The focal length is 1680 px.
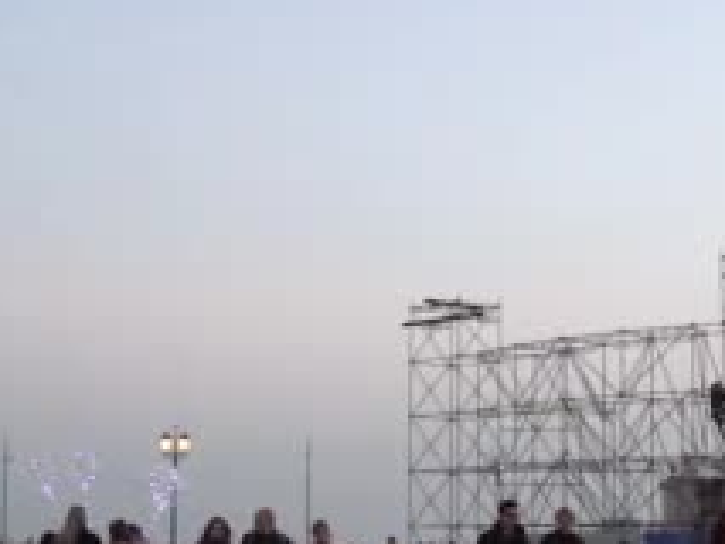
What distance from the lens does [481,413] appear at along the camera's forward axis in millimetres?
51910

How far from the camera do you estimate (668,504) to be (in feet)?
140

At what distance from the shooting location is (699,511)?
39321 millimetres

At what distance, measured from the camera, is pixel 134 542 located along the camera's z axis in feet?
50.9

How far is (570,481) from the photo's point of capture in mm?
49798

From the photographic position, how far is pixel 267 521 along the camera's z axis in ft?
48.7
